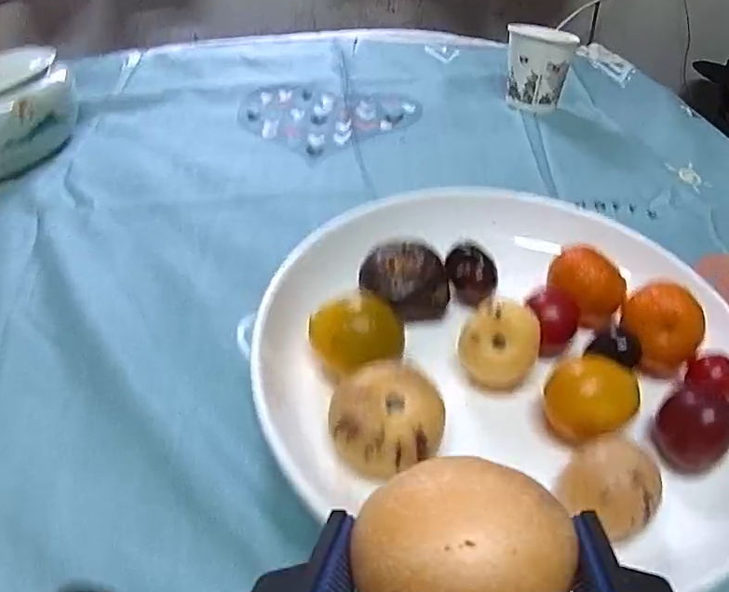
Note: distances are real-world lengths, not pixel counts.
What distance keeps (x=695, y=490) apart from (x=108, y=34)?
120.2 centimetres

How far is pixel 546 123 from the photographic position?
513 mm

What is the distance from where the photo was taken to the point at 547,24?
44.69 inches

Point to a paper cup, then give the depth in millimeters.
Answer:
(536,66), 508 millimeters

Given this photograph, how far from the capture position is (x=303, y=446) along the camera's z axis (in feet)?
0.698

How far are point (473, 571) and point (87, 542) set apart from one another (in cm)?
17.7

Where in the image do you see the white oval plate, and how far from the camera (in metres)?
(294, 457), 0.198 metres

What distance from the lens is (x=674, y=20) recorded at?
3.699ft

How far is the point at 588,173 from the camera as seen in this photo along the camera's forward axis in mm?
444

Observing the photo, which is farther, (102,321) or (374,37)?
(374,37)

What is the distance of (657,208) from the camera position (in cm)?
40.9

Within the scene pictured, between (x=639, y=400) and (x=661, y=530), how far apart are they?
2.27 inches

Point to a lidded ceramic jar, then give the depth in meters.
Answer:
(6,114), 0.379 meters

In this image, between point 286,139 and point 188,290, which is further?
point 286,139

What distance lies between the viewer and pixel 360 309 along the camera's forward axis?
243mm

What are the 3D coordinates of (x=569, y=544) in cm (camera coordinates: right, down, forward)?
(3.9, 4.8, 9.8)

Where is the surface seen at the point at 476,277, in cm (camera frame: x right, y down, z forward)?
(5.7, -1.0, 28.8)

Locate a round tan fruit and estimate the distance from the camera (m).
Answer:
[463, 558], 0.091 m

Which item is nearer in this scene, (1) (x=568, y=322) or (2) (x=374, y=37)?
(1) (x=568, y=322)

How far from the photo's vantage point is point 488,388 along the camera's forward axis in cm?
26.0

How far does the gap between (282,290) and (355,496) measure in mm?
102
